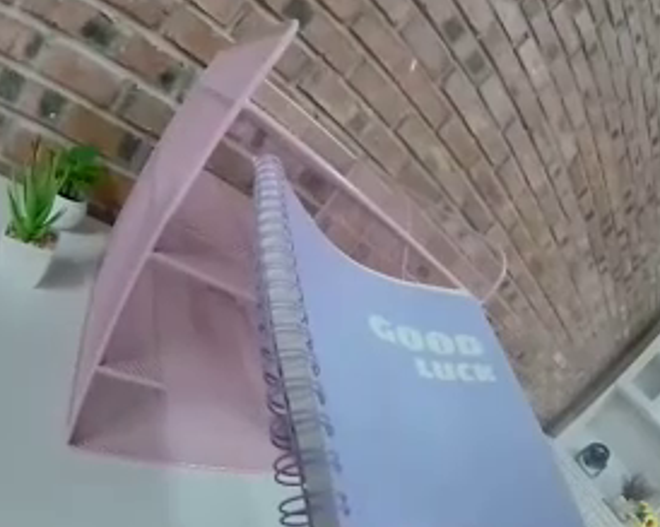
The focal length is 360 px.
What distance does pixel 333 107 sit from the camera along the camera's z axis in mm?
580

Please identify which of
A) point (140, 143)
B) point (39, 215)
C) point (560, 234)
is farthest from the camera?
point (560, 234)

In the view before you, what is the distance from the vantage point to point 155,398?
0.28 metres

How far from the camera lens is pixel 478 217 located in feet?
2.65

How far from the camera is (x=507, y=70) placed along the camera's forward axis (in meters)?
0.65

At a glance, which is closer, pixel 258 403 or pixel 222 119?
pixel 222 119

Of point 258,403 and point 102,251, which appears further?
point 102,251

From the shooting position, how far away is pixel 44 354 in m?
0.25

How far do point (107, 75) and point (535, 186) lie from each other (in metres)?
0.87

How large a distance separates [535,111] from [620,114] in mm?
348

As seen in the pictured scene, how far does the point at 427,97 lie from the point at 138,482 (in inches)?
26.73

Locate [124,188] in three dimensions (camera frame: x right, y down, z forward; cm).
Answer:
(-29.5, -11.8, 50.8)

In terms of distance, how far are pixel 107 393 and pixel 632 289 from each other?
1941 mm

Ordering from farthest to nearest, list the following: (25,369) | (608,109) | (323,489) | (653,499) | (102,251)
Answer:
1. (653,499)
2. (608,109)
3. (102,251)
4. (25,369)
5. (323,489)

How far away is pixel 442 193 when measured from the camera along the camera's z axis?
0.74 meters

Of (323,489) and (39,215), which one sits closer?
(323,489)

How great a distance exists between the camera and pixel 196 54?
18.61 inches

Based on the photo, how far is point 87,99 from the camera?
44.2 cm

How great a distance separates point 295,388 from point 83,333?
0.29 m

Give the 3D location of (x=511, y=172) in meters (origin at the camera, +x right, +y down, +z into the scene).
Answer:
(0.399, -0.221, 0.777)

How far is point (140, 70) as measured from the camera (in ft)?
1.49

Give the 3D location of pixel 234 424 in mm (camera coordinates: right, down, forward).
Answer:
(-94, 150, 318)

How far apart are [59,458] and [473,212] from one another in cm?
82.3
